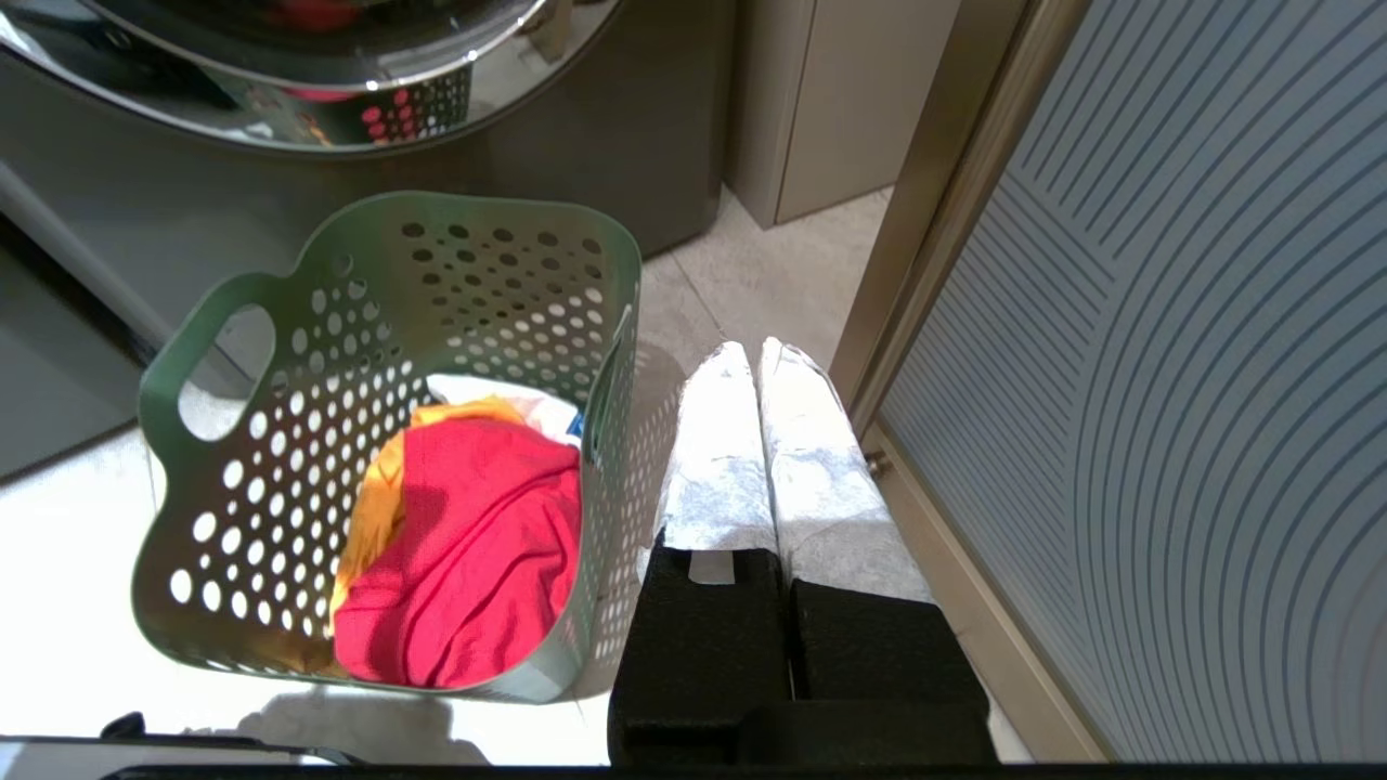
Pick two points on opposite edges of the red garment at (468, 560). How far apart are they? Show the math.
Real size: about 25.4 cm
Edge pixels: (420, 686), (521, 425)
Apparent size = sqrt((521 - 420)^2 + (686 - 425)^2) = 280 px
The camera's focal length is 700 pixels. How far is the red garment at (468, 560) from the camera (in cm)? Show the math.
Depth = focal length * real size / apparent size = 700 * 25.4 / 280 = 63.5 cm
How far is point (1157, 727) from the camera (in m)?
0.499
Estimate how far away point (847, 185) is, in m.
0.999
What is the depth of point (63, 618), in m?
0.707
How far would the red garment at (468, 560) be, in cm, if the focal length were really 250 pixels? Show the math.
Depth = focal length * real size / apparent size = 250 * 25.4 / 280 = 22.7 cm
